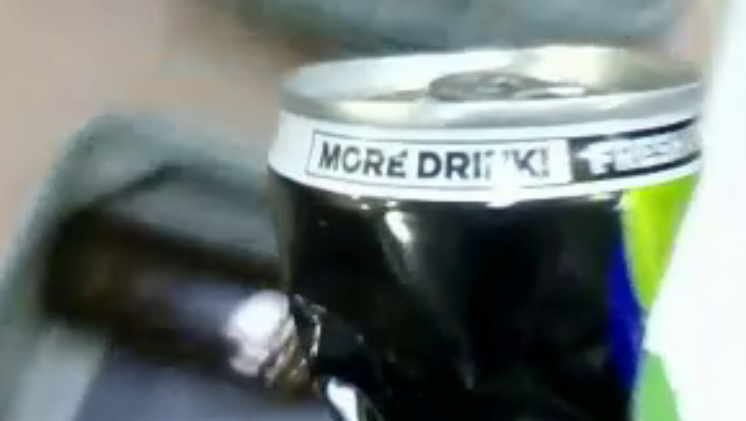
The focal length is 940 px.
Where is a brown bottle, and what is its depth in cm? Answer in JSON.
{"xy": [181, 300], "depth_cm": 35.6}
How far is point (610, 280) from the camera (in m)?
0.10
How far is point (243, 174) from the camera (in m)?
0.36
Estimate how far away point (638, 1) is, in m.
0.38
